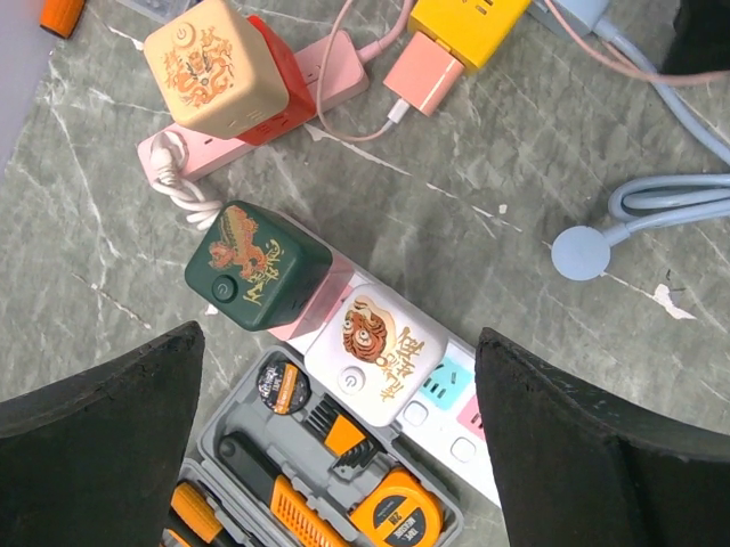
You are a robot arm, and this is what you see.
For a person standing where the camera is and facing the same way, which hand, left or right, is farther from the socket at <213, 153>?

Right.

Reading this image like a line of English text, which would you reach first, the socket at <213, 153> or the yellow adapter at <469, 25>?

The socket.

